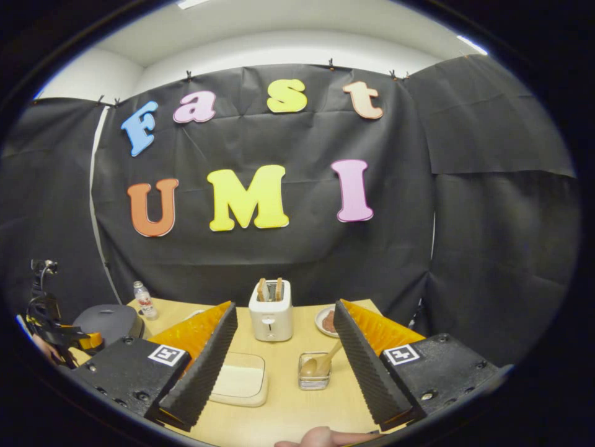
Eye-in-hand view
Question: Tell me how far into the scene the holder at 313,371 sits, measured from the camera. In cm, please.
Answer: 35.2

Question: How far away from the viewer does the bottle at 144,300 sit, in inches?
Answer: 21.5

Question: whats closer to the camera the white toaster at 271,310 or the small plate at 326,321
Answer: white toaster

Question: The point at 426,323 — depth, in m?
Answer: 0.816

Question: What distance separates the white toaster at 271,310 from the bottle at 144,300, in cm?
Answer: 51.7

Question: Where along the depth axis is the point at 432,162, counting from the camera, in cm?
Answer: 83.3

